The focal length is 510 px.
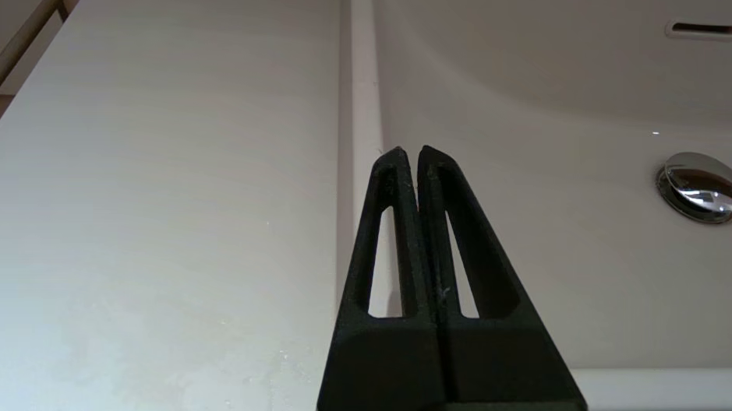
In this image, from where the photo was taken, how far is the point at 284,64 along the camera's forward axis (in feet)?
1.260

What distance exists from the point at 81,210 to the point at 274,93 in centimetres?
14.9

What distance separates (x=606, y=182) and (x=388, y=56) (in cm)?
21.4

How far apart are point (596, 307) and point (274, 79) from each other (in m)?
0.280

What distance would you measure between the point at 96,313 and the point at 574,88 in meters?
0.414

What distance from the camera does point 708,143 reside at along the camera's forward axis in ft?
1.522

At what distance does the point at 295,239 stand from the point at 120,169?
119 millimetres

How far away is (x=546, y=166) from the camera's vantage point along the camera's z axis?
1.407 feet

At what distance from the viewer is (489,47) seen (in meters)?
0.431

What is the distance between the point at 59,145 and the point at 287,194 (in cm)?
14.8

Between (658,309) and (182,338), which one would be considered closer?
(182,338)

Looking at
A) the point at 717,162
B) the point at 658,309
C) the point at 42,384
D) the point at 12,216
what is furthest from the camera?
the point at 717,162

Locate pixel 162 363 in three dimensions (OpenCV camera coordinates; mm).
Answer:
(-94, 73, 233)

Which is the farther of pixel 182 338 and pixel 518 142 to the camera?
pixel 518 142

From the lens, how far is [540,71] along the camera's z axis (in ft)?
1.457

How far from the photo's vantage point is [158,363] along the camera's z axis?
0.234m

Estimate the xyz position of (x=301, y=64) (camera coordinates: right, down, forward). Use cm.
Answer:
(-5.1, -10.9, 38.6)

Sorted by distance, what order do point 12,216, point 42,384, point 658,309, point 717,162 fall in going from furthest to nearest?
point 717,162 > point 658,309 > point 12,216 > point 42,384

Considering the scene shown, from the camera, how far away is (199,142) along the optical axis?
0.324 m

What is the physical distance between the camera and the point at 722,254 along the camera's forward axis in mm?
386

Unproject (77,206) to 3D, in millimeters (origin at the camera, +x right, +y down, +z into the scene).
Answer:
(-165, 1, 284)

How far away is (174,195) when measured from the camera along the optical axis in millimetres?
296

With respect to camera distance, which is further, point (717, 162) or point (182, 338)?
point (717, 162)
